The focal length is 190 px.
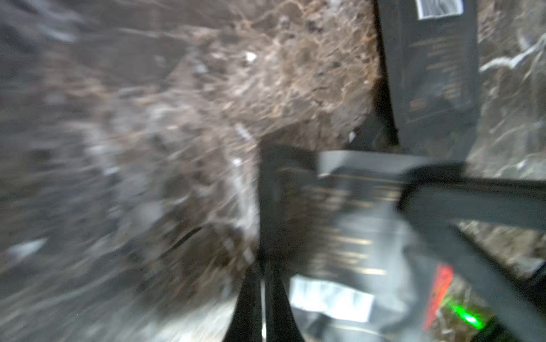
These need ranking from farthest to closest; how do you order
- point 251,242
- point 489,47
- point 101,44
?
point 489,47 → point 251,242 → point 101,44

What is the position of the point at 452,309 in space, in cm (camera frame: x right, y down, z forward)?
(16.1, 11.7, 16.7)

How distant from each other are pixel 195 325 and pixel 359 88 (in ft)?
0.48

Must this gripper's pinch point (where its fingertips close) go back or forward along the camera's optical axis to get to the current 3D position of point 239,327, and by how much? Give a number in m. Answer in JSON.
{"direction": "back", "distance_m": 0.036}

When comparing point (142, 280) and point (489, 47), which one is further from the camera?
point (489, 47)

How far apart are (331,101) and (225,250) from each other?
92mm

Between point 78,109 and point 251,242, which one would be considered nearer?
point 78,109

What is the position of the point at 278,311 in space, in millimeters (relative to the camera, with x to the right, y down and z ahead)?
(4, 47, 67)

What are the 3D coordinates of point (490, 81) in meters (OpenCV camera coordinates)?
(0.163, -0.058, 0.140)

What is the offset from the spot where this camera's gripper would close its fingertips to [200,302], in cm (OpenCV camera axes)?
(-3.4, 1.4, 0.1)

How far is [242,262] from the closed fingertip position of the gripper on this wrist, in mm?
15

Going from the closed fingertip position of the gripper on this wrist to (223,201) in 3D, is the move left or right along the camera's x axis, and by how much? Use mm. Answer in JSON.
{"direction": "left", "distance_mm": 22}

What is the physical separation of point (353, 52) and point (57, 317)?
0.585 feet

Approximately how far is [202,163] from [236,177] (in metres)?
0.02

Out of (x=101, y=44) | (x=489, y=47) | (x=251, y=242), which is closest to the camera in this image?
(x=101, y=44)

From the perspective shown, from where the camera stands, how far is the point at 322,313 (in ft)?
0.35

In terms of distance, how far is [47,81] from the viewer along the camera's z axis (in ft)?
0.22

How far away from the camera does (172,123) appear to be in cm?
8.2

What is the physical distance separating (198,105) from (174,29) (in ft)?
0.09

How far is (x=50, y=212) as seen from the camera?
0.07m

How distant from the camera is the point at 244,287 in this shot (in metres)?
0.08

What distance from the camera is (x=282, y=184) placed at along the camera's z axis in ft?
0.33

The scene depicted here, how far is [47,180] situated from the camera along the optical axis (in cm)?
7.2

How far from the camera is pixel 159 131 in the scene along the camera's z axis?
0.08m

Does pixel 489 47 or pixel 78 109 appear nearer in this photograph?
pixel 78 109

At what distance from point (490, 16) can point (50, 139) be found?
10.07 inches

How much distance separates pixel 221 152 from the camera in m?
0.09
